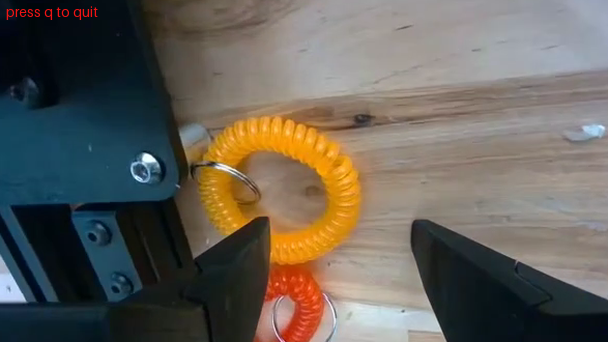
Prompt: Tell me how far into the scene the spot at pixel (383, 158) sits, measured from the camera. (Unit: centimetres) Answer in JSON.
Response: {"estimate_cm": 9.7}

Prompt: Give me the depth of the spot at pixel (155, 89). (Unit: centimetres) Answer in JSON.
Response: {"estimate_cm": 9.1}

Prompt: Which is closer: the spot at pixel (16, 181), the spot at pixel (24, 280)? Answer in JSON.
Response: {"estimate": "spot at pixel (16, 181)"}

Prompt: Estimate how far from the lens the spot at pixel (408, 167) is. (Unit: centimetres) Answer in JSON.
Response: {"estimate_cm": 9.6}

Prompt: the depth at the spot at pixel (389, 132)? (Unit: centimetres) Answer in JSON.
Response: {"estimate_cm": 9.3}

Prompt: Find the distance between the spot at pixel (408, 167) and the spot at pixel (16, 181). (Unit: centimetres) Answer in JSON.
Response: {"estimate_cm": 12.6}

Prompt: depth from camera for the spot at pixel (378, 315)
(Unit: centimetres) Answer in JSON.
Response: {"estimate_cm": 11.8}

